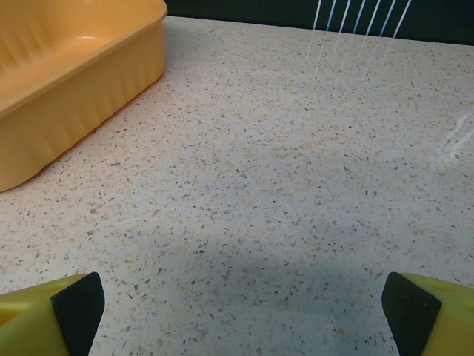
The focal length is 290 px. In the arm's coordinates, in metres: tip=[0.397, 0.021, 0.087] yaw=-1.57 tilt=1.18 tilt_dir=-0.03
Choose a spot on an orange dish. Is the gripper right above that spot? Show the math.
Orange dish: at (53, 100)
Going straight down, the gripper lands at: (233, 343)
Error right in the image ~ -0.126 m
Error up in the image ~ 0.135 m
Image right, in the arm's axes = (cos(yaw), sin(yaw)) = (cos(-1.57), sin(-1.57)) = (0.001, -1.000)
Image up, in the arm's axes = (-sin(yaw), cos(yaw)) = (1.000, 0.001)
Move = error right * image right + error up * image up = -0.126 * (0.001, -1.000) + 0.135 * (1.000, 0.001) = (0.135, 0.126) m
New position = tip + move = (0.397, 0.021) + (0.135, 0.126) = (0.532, 0.147) m
Distance to move = sqrt(0.135**2 + 0.126**2) = 0.185 m
Lined up (within 0.02 m)? 0.185 >= 0.02, so no
